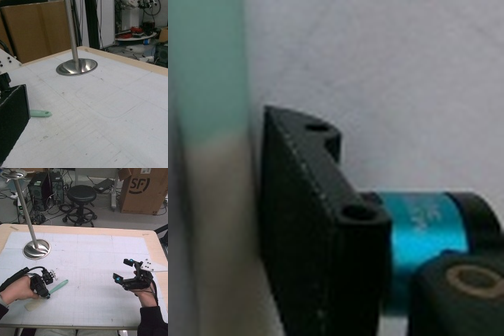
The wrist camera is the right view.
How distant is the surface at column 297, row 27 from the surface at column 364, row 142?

Approx. 0.8 inches.

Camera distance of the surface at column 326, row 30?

Approx. 4.3 inches.

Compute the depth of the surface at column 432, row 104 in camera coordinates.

Approx. 4.6 inches.

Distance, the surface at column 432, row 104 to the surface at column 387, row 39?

Approx. 0.5 inches.

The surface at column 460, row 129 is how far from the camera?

Approx. 4.7 inches.

